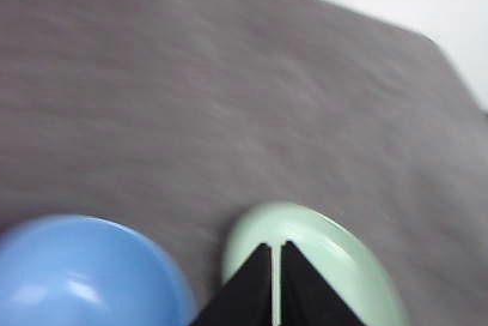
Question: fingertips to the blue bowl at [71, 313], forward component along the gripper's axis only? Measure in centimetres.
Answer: 20

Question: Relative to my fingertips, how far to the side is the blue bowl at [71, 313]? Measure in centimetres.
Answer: left: 14

